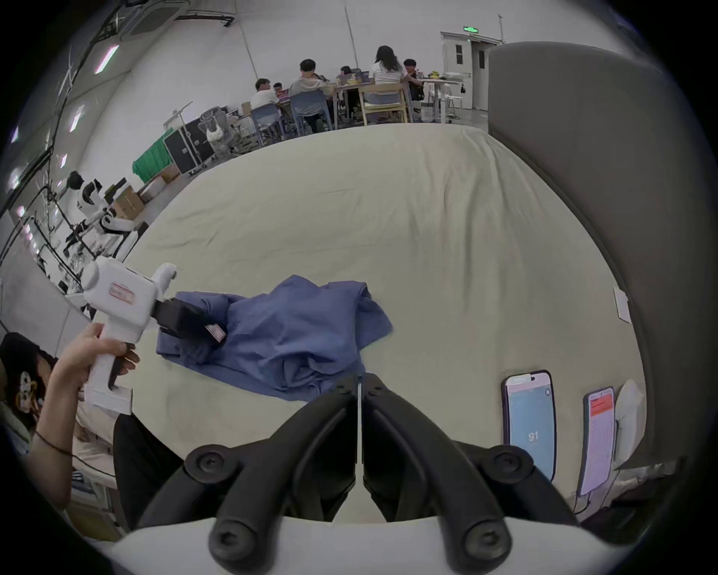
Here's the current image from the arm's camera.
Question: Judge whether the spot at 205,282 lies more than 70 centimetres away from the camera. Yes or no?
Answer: no

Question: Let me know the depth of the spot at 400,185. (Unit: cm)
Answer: roughly 49.9 centimetres

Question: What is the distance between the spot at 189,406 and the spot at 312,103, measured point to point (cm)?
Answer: roughly 322.4 centimetres

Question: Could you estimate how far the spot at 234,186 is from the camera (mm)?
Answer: roughly 735 millimetres

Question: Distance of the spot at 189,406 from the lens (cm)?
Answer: roughly 24.6 centimetres

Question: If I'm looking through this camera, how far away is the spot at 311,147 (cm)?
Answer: roughly 85.1 centimetres

